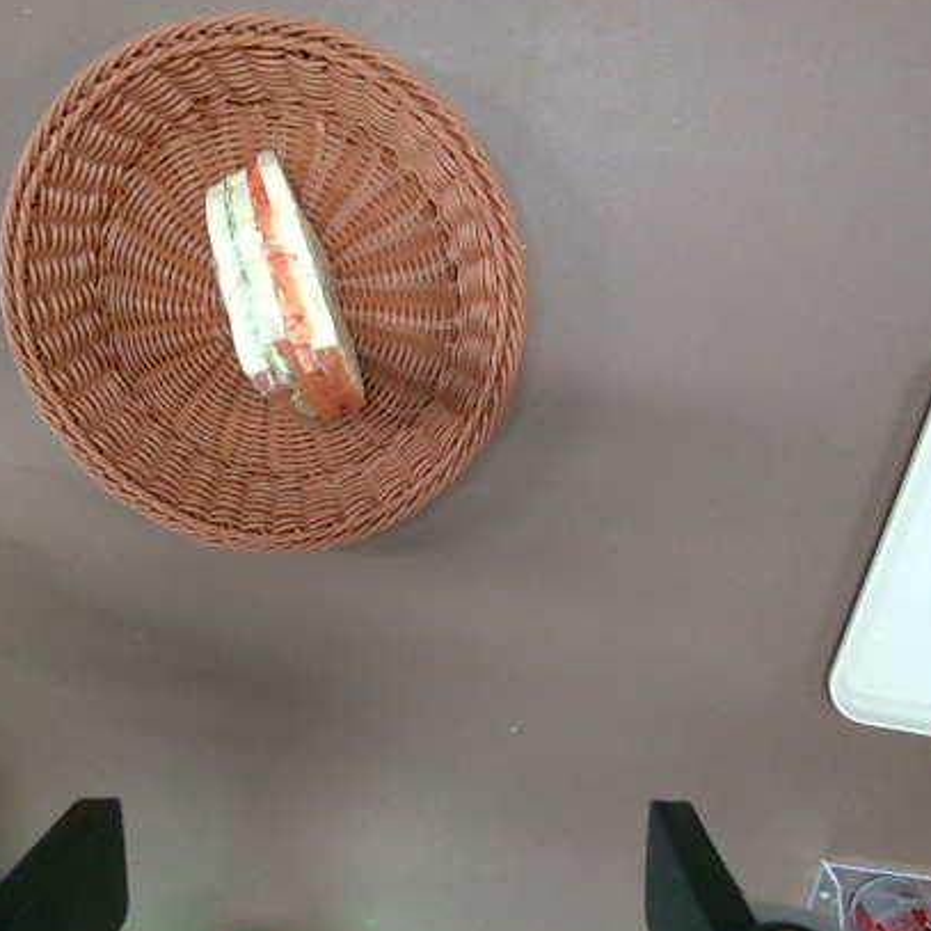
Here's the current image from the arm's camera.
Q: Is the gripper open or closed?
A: The gripper is open, with its two dark fingers spread wide apart.
Q: Give me the width of the reddish-brown wicker basket at pixel (136, 415), please. No need to be exact. Tell me briefly.
A: Something like 291 mm.
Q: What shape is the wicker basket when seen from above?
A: Round
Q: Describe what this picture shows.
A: A view from above shows a wrapped sandwich in a reddish-brown wicker basket on a grey-brown surface, with part of a white tray-like object at the right, a clear container with something red in the bottom right corner, and two dark gripper fingers at the bottom.
Q: What depth does the camera see the sandwich at pixel (284, 291) at? No need to be exact. Tell me briefly.
A: Estimated at 442 mm.
